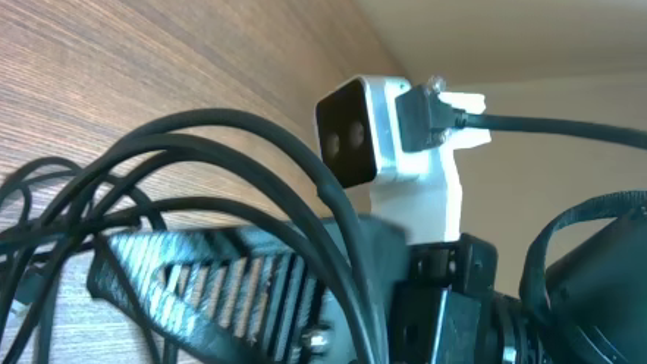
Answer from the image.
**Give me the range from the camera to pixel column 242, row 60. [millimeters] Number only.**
509

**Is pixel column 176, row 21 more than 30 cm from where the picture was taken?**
Yep.

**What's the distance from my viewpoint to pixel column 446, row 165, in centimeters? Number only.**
18.0

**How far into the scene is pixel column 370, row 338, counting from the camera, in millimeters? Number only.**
85

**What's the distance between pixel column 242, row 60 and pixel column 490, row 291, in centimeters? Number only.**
42.0

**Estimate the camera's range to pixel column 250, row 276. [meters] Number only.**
0.129

